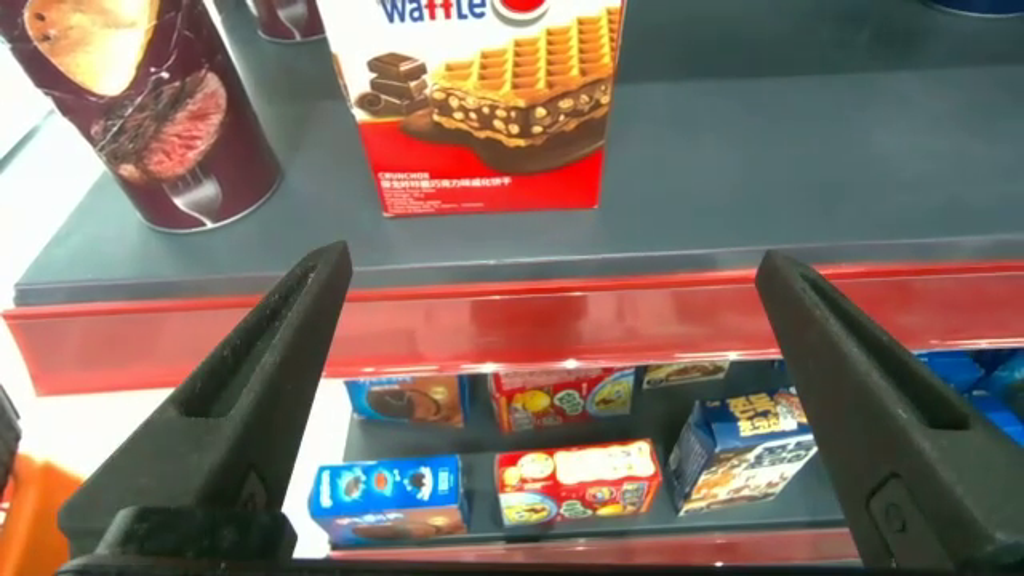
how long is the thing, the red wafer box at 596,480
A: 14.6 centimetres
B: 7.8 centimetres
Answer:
A
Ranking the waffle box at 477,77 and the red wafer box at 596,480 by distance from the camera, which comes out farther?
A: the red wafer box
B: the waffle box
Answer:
A
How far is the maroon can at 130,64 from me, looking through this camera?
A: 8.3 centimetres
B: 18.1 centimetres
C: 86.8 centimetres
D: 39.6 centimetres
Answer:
B
